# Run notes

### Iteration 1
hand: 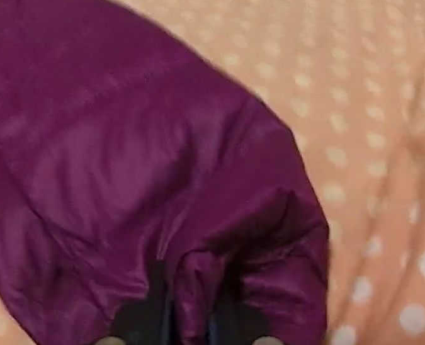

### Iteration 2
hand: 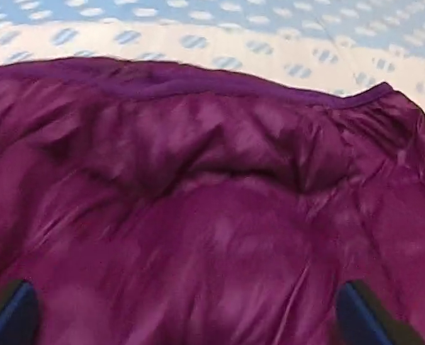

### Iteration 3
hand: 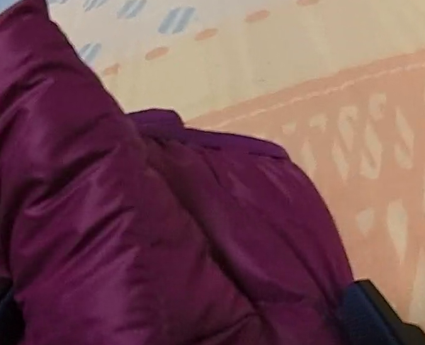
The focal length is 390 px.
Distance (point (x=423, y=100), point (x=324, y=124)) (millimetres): 46
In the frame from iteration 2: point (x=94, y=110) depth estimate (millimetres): 208
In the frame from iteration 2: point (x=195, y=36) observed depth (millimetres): 419
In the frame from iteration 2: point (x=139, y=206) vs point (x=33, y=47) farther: point (x=33, y=47)
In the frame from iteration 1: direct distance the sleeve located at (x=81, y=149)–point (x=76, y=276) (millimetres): 51
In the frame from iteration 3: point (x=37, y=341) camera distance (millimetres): 81
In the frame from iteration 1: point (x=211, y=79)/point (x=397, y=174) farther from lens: point (x=211, y=79)
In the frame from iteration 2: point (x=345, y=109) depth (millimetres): 231
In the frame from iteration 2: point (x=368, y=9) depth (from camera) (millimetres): 559
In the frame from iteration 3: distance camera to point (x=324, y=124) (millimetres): 155
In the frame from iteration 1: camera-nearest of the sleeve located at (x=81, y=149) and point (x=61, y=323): point (x=61, y=323)
